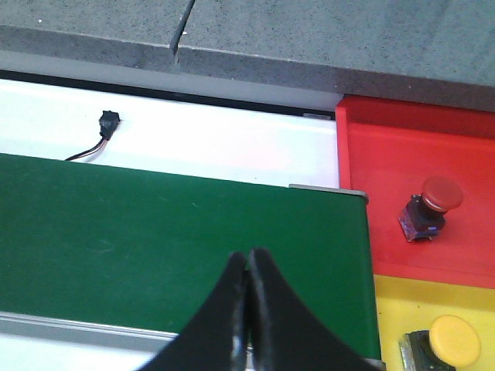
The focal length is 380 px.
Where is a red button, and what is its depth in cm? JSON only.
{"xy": [432, 205], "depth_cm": 37.2}
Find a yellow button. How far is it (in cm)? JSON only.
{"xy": [448, 343], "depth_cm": 28.6}
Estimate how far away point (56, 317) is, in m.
0.292
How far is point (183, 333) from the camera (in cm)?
7.2
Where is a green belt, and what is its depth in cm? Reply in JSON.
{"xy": [155, 240], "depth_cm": 33.4}
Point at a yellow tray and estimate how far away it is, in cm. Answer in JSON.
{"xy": [402, 310], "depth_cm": 37.8}
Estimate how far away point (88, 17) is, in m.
0.482
